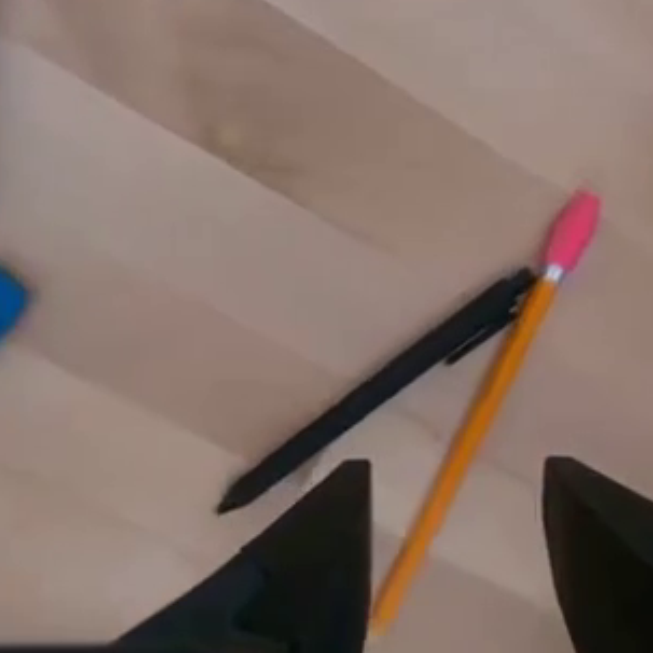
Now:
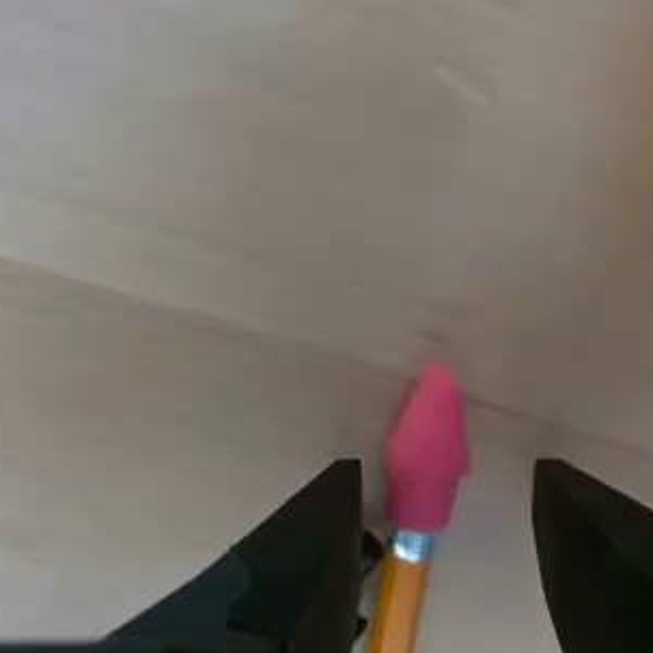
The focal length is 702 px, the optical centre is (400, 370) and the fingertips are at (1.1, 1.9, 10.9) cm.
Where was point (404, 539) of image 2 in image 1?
[552, 269]
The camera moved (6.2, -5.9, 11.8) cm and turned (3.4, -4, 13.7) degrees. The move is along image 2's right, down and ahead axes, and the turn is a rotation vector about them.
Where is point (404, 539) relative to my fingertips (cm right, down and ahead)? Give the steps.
Match in image 1: (552, 269)
Lens distortion: small
With the camera's turn undone = (552, 269) rotated by (-3.4, 4, -13.7) degrees = (578, 270)
Disparity in y = 270 - 539 = -269 px
Pixels from centre = 270 - 370 = -100 px
Depth = (focal length × move down - pixels from centre × move ahead) / disparity = (702 × (-5.9) - (-100) × 11.8) / (-269) = (-4141.8 - (-1180)) / (-269) = -2961.8 / (-269) = 11.0 cm
Right of the camera = (x - centre x) × depth / focal length = (404 - 400) × 11.0 / 702 = 0.1 cm
Down from the camera = (y - centre y) × depth / focal length = (539 - 370) × 11.0 / 702 = 2.6 cm
Offset = (right, down, depth) - fingertips = (0.1, 2.6, 11.0) - (1.1, 1.9, 10.9) = (-1.0, 0.7, 0.1) cm
Would the fingertips close on that exact spot? yes
